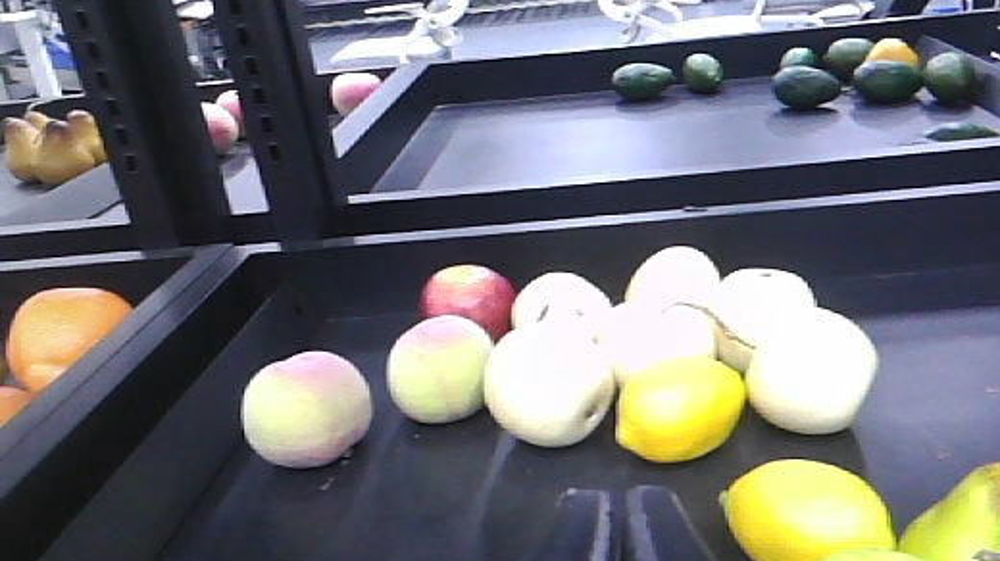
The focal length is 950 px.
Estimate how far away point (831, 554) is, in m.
0.456
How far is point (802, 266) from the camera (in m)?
0.845
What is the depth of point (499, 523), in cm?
57.7
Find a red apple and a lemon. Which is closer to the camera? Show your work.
Red apple: at (468, 291), depth ≈ 74.1 cm
Lemon: at (797, 512), depth ≈ 47.0 cm
Compare the depths: 47.0 < 74.1
Answer: lemon
